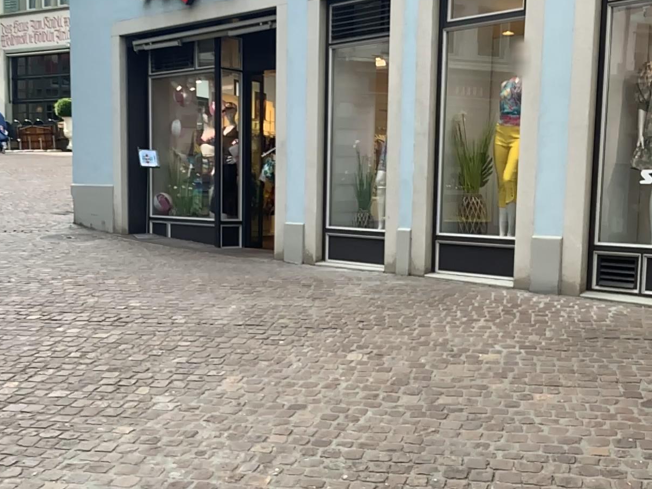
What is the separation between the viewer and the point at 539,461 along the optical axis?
3478 millimetres

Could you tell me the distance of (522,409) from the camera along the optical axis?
407 centimetres

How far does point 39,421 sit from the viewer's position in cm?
419

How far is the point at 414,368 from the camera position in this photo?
4.77m

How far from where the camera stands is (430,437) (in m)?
3.79

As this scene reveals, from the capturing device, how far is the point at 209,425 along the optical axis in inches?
159

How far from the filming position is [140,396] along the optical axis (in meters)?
4.47

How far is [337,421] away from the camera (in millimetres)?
4034

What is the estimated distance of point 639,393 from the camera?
13.9ft
